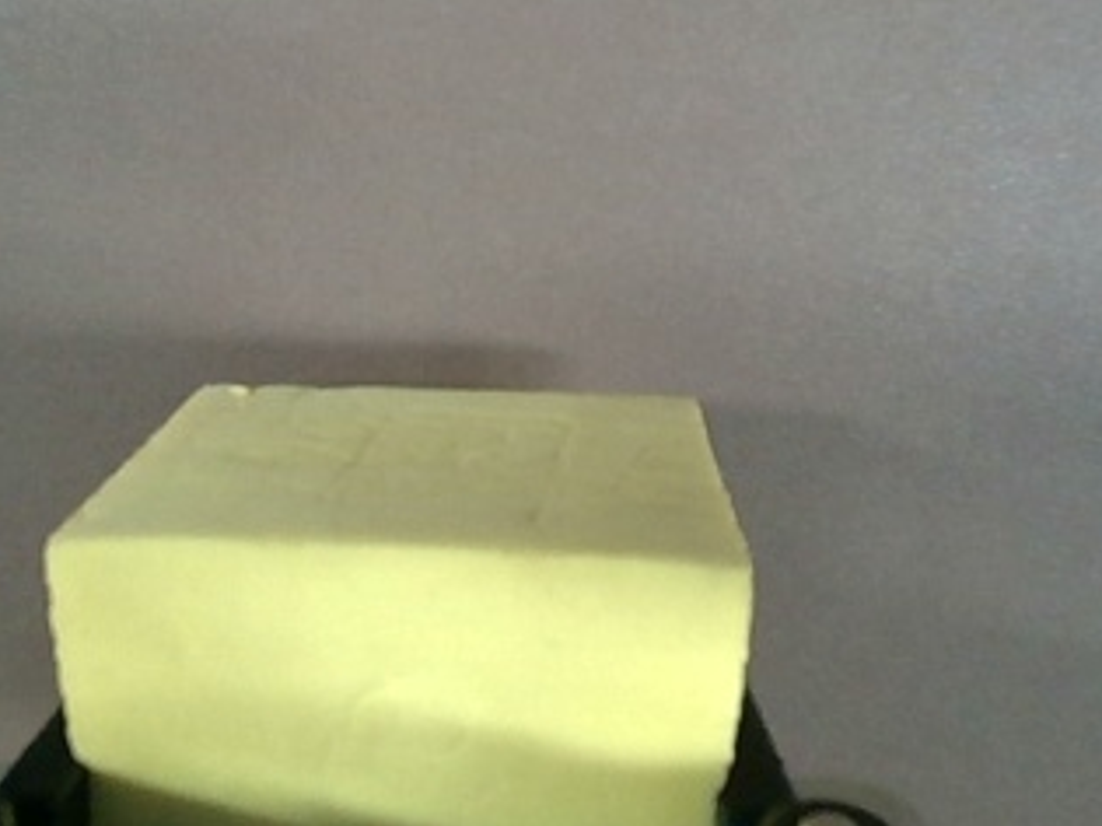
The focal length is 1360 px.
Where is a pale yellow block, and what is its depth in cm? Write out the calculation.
Pixel: (400, 649)
Endpoints: (71, 721), (732, 721)
Apparent size = 732 - 71 = 661 px
Physical size ≈ 5.9 cm
Distance from the camera = focal length * physical size / apparent size = 1360 * 5.9 / 661 = 12.1 cm
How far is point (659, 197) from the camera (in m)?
0.21
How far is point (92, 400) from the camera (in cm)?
21.0
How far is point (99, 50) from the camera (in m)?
0.21
